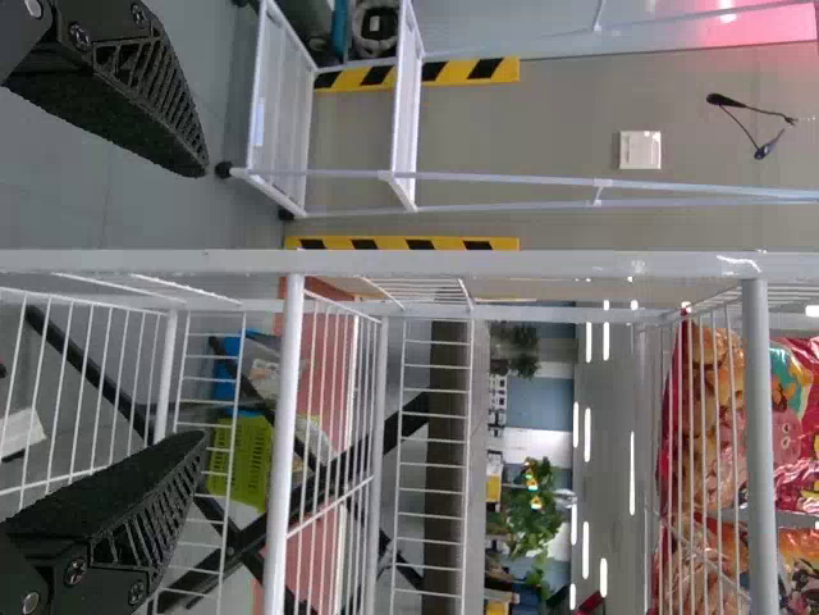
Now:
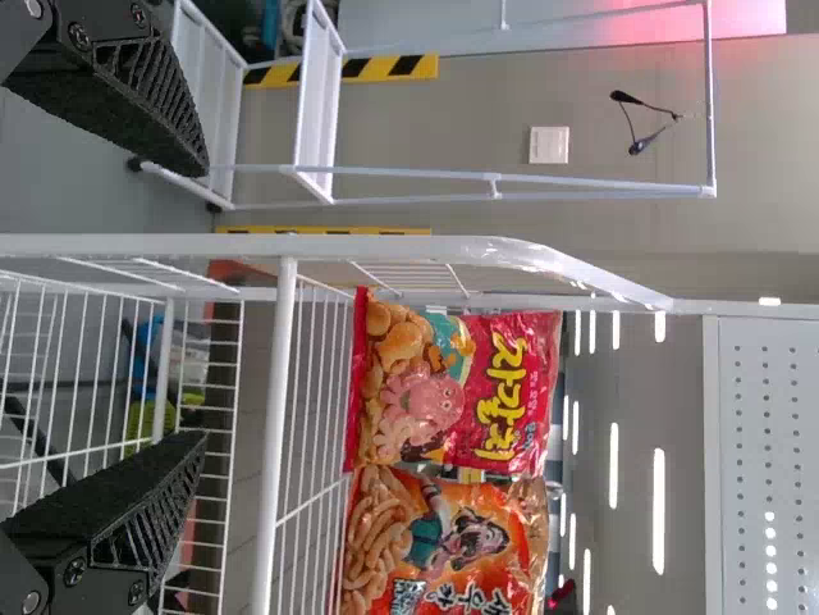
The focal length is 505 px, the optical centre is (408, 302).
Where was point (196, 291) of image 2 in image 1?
[197, 303]
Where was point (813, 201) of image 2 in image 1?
out of view
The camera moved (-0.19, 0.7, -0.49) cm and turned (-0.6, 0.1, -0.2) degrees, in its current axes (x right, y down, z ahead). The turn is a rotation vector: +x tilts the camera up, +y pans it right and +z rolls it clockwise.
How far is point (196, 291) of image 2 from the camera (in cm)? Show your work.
Match in image 1: (197, 303)
Lens distortion: small
Without the rotation = (197, 303) rotated by (0.6, -0.1, 0.2) degrees = (196, 297)
Parallax in y = 297 - 291 = 6 px, too small to triangulate
Estimated depth: about 60.4 cm
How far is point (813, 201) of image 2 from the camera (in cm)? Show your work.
Match in image 1: out of view, so can't triangulate
Estimated depth: about 142.6 cm
